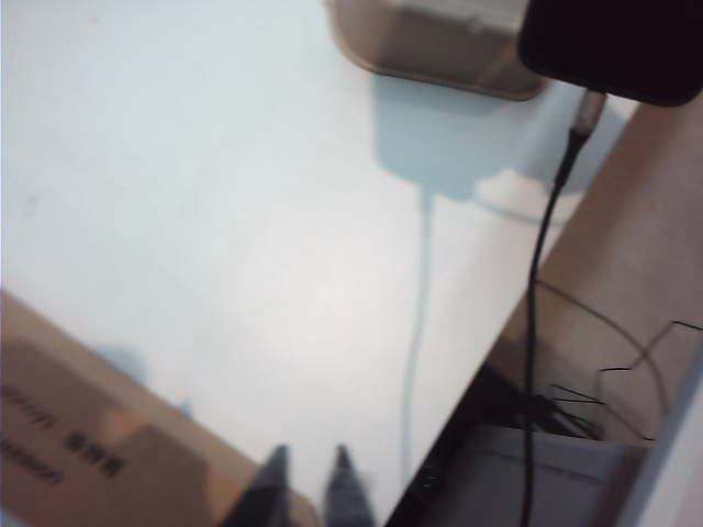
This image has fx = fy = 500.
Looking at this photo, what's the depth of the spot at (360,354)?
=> I'd estimate 34.1 centimetres.
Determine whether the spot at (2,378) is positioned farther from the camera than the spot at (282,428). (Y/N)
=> N
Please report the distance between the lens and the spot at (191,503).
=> I'd estimate 24.3 centimetres.
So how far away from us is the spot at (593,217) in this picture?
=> Looks like 134.0 centimetres.
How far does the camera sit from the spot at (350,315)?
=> It's 34.3 centimetres away.
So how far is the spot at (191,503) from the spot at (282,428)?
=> Best guess: 8.5 centimetres.
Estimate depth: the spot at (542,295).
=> The spot at (542,295) sits about 126.1 centimetres away.
